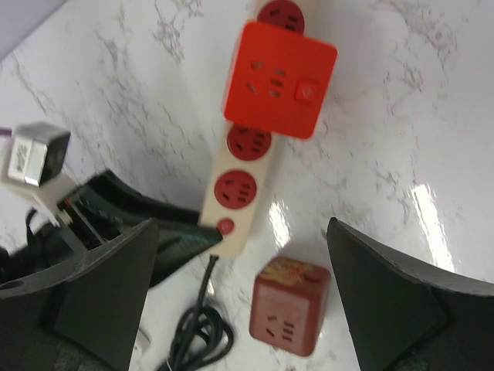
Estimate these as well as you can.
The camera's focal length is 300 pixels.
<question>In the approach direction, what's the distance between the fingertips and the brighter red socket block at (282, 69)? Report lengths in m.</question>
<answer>0.085</answer>
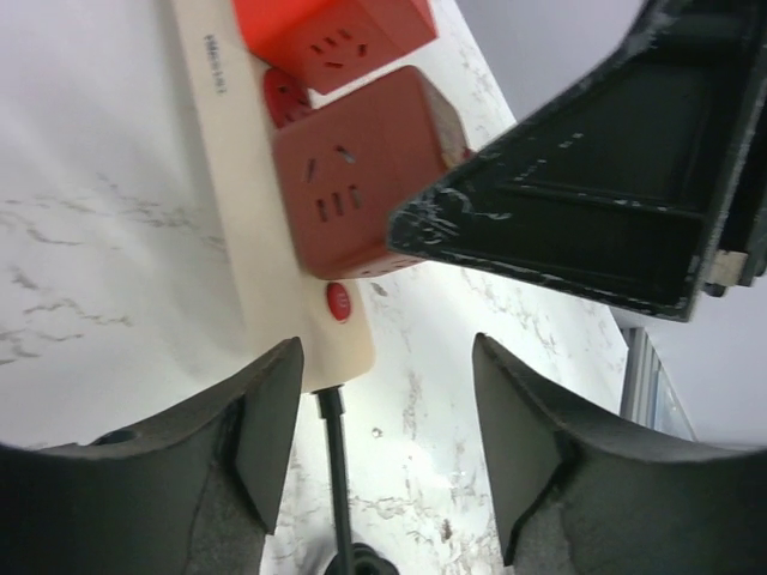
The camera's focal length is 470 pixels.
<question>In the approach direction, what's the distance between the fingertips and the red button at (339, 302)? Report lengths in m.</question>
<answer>0.030</answer>
